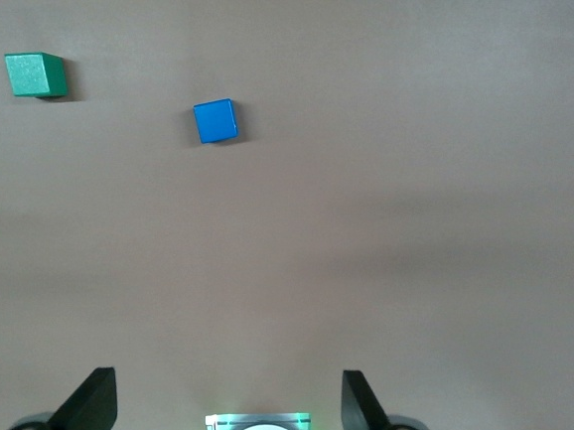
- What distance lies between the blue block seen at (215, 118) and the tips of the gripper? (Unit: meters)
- about 0.408 m
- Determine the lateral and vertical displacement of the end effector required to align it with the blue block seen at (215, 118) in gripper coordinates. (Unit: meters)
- 0.043 m left; 0.178 m up
